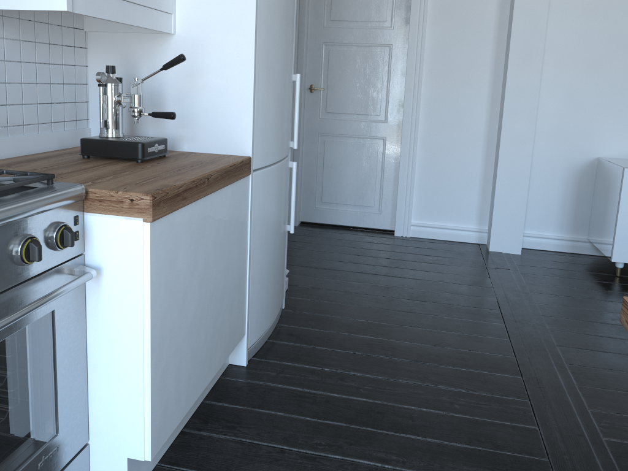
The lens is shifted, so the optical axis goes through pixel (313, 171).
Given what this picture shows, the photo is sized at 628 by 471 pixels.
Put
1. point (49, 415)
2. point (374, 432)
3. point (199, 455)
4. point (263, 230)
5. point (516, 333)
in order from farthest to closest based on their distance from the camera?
point (516, 333) → point (263, 230) → point (374, 432) → point (199, 455) → point (49, 415)

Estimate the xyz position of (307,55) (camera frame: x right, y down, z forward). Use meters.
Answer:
(-0.05, -0.92, 4.31)

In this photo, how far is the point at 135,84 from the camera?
6.10ft

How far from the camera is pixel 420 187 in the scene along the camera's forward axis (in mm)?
4226

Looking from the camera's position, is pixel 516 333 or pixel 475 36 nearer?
pixel 516 333

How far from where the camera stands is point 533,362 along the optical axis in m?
2.36

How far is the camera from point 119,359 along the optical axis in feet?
4.67

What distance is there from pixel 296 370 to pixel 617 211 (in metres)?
2.42

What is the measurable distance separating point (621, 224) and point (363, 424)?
2.43 metres

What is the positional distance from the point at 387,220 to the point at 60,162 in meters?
3.02

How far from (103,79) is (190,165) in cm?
42

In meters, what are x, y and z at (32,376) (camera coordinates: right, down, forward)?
(-0.65, 0.47, 1.24)

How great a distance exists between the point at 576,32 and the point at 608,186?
3.64 ft

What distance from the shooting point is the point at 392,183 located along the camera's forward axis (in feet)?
14.2

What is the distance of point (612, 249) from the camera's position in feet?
11.4

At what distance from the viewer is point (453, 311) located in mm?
2882

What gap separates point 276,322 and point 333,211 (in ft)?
6.29

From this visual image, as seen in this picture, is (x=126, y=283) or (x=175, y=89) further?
(x=175, y=89)

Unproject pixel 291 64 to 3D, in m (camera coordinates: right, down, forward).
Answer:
(-0.11, -0.51, 2.55)

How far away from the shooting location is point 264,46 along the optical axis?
211 centimetres

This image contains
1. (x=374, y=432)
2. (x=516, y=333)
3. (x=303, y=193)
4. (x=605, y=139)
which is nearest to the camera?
(x=374, y=432)

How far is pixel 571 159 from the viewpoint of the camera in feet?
13.0

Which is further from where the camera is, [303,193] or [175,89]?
[303,193]
